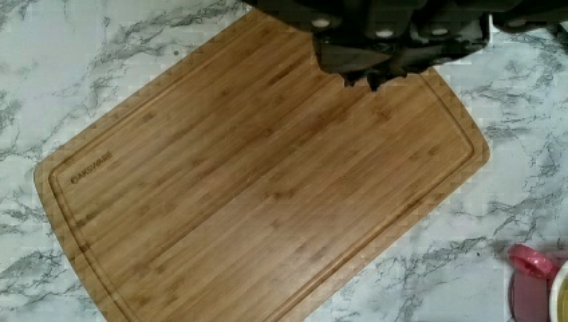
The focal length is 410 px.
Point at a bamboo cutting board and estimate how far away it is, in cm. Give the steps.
Location: (268, 181)
Edge pixels: (92, 297), (392, 81)
Size in the image = √((392 − 92)² + (297 − 81)²) = 370 px
True size ≈ 38.3 cm
Distance = focal length × true size / size in the image = 410 × 38.3 / 370 = 42.4 cm
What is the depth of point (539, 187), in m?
0.45
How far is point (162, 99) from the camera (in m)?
0.45
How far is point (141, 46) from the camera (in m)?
0.47
